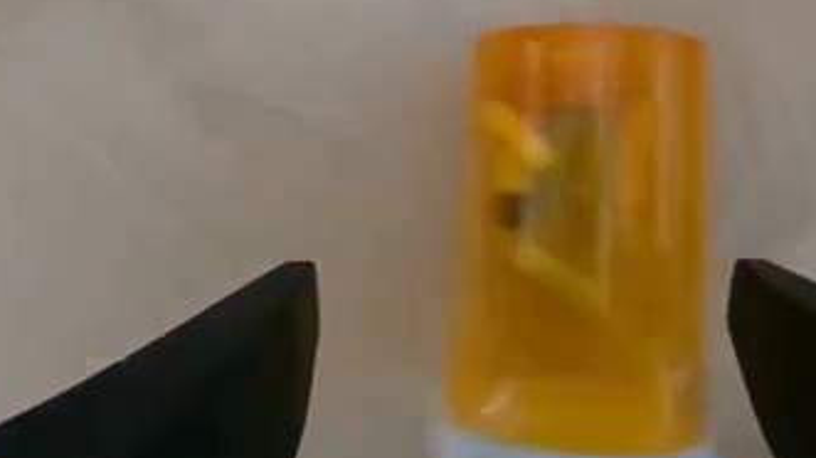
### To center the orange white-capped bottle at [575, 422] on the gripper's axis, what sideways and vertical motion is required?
The gripper should go 1.0 centimeters to the right and 2.8 centimeters down.

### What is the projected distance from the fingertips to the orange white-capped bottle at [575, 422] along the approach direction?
Roughly 0.7 centimeters ahead of the tips.

